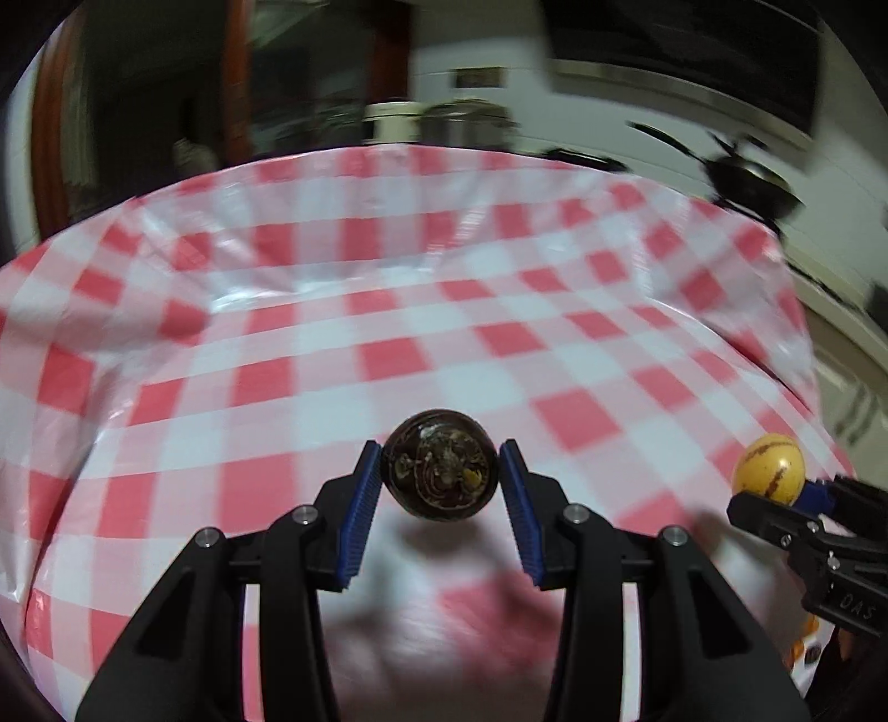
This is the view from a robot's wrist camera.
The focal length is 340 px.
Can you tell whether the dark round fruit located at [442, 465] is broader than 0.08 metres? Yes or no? no
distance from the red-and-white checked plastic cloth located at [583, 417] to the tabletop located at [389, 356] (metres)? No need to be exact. 0.17 metres
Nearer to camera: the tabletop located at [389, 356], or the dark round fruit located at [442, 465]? the dark round fruit
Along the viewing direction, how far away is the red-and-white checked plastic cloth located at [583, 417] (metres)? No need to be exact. 0.24 metres
